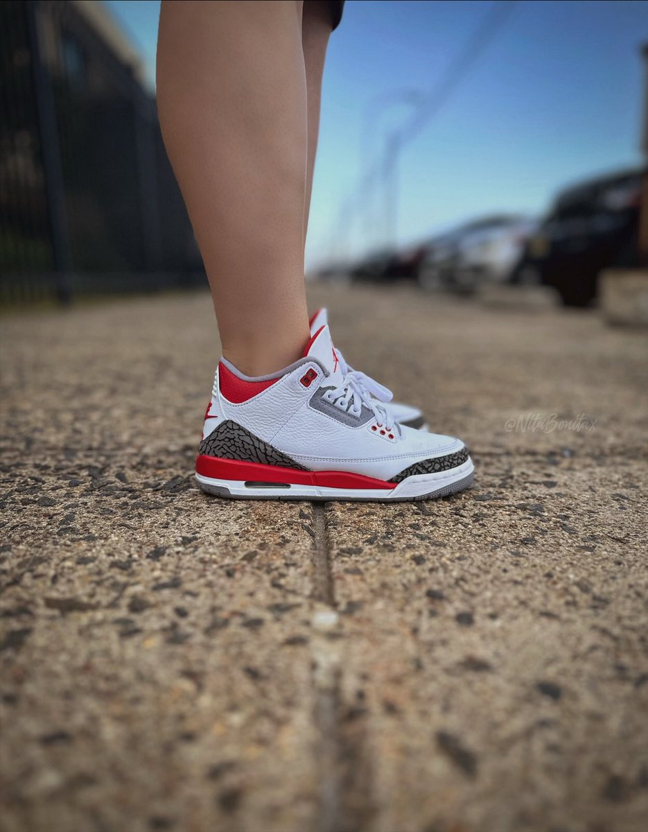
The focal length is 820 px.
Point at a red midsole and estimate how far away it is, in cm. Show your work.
Location: (283, 474)
Endpoints: (195, 466), (393, 486)
Size in the image = √((393 - 195)² + (486 - 466)²) = 199 px
Real size ≈ 20.7 cm
Distance from the camera = focal length · real size / size in the image = 820 · 20.7 / 199 = 85.3 cm
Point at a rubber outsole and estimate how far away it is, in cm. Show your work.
Location: (343, 498)
Endpoints: (203, 490), (470, 485)
Size in the image = √((470 - 203)² + (490 - 485)²) = 267 px
Real size ≈ 28.1 cm
Distance from the camera = focal length · real size / size in the image = 820 · 28.1 / 267 = 86.3 cm
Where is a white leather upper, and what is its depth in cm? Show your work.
Location: (325, 430)
Endpoints: (215, 390), (457, 450)
Size in the image = √((457 - 215)² + (450 - 390)²) = 249 px
Real size ≈ 25.8 cm
Distance from the camera = focal length · real size / size in the image = 820 · 25.8 / 249 = 85.0 cm
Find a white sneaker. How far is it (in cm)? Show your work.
Location: (318, 437)
Endpoints: (206, 417), (473, 467)
Size in the image = √((473 - 206)² + (467 - 417)²) = 272 px
Real size ≈ 28.2 cm
Distance from the camera = focal length · real size / size in the image = 820 · 28.2 / 272 = 85.0 cm
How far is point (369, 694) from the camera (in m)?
0.581
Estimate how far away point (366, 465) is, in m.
0.854
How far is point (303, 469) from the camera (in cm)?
85.5
